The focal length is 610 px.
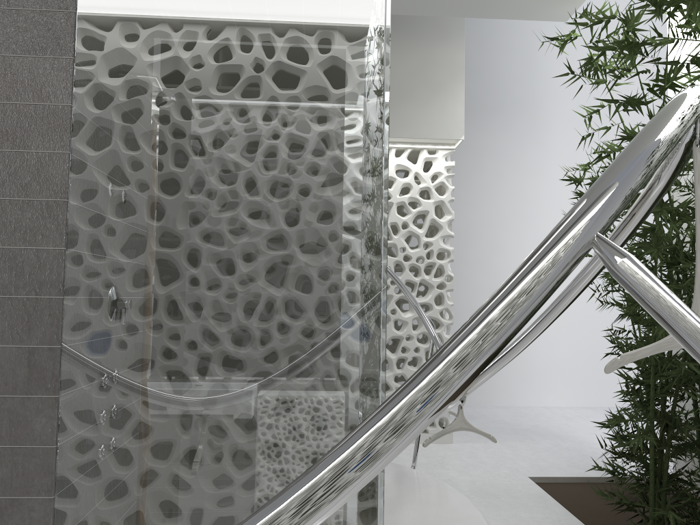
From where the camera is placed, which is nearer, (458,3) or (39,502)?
(39,502)

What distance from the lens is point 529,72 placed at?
29.4ft

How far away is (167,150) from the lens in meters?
1.69

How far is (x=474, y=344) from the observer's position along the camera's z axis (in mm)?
768

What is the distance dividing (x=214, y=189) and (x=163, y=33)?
47 centimetres

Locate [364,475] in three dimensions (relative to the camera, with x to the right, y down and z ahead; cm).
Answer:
(2, 25, 72)

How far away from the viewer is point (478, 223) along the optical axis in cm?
879

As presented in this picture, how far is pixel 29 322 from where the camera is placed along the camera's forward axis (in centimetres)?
164

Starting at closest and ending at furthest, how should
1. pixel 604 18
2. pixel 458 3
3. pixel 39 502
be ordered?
pixel 39 502 → pixel 604 18 → pixel 458 3

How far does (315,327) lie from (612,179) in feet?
3.19

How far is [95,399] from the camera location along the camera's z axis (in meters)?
1.64

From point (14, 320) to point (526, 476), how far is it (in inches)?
182

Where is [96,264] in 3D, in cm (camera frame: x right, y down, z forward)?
(-69, 1, 166)

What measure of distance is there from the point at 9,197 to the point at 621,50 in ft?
9.91

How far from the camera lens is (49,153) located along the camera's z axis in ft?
5.48

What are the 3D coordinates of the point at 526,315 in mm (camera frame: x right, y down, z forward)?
(231, 69, 795)

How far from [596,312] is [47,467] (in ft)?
27.6

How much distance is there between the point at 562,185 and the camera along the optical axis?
890 cm

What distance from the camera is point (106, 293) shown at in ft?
5.44

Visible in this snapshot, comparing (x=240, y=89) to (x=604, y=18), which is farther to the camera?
(x=604, y=18)

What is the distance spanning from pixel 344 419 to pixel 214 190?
0.73 metres

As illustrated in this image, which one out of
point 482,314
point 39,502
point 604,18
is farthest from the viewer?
point 604,18
